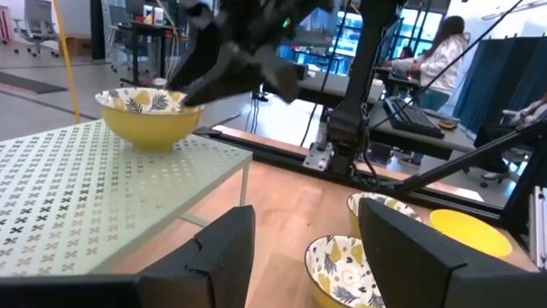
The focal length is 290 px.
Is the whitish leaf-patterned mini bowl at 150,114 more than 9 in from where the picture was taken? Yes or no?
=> yes
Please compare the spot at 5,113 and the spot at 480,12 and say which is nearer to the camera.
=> spot at 5,113
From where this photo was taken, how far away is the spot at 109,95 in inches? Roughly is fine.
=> 14
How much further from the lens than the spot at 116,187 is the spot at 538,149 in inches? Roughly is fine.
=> 11
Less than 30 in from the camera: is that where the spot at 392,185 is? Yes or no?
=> yes
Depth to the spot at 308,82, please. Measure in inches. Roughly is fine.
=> 41
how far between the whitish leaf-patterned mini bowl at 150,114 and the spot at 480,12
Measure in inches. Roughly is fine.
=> 212
